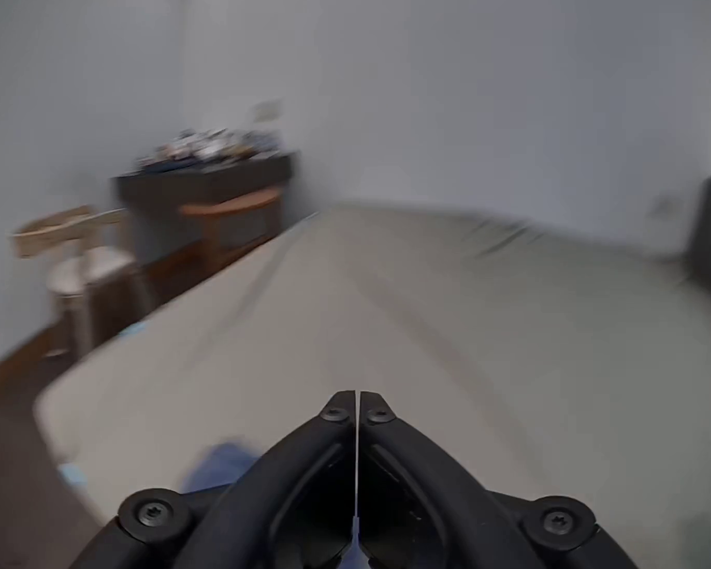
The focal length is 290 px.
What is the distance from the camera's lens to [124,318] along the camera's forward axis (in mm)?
1316

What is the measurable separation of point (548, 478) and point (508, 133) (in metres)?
1.293

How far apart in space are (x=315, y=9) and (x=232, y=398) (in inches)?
67.41

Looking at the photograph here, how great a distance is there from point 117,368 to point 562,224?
1.690 meters

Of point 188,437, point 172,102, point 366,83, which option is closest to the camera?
point 188,437

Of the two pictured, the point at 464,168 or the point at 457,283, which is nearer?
the point at 457,283

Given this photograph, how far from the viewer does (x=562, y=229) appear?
1.176 metres

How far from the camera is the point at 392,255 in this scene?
100.7cm

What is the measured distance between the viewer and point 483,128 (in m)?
1.115

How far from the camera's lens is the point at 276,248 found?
1.013m

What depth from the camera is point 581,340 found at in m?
0.610

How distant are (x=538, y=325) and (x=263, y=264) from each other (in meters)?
0.814

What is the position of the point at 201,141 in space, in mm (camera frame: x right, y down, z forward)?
(-859, -778, 1360)

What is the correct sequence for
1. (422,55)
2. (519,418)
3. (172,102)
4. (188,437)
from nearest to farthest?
1. (188,437)
2. (519,418)
3. (422,55)
4. (172,102)

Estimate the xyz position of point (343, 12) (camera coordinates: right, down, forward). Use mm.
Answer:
(-70, -1333, 1035)

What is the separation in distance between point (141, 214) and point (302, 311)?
155.1 centimetres

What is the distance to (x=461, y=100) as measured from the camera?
1.090 metres

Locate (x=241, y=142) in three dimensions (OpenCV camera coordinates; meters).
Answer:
(-0.621, -0.758, 1.391)

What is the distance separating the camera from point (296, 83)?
128.7 cm

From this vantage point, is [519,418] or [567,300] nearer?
[519,418]

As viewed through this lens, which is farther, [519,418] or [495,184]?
[495,184]

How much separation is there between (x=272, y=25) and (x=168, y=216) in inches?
53.62

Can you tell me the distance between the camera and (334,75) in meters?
1.212
